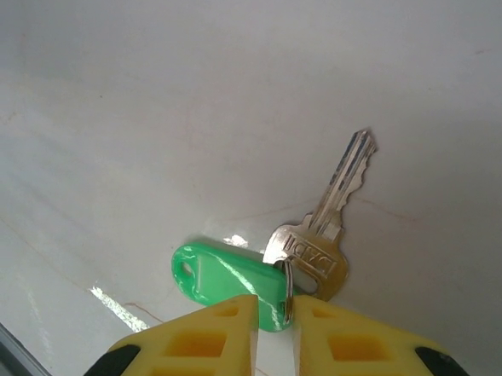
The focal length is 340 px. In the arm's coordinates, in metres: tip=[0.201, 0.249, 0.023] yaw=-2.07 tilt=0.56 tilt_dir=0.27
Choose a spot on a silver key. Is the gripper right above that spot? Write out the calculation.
Silver key: at (337, 217)
Going straight down, the gripper lands at: (285, 301)
Gap right in the picture ~ 0.016 m
Gap up in the picture ~ 0.026 m
Picture right, in the arm's axes = (cos(yaw), sin(yaw)) = (cos(-2.07), sin(-2.07)) = (-0.479, -0.878)
Picture up, in the arm's axes = (-sin(yaw), cos(yaw)) = (0.878, -0.479)
Move = gap right * picture right + gap up * picture up = 0.016 * (-0.479, -0.878) + 0.026 * (0.878, -0.479) = (0.015, -0.027) m
Target = tip + move = (0.201, 0.249) + (0.015, -0.027) = (0.216, 0.222) m
Length of the move = sqrt(0.015**2 + (-0.027)**2) = 0.031 m
Lined up (within 0.02 m)? 0.031 >= 0.02, so no
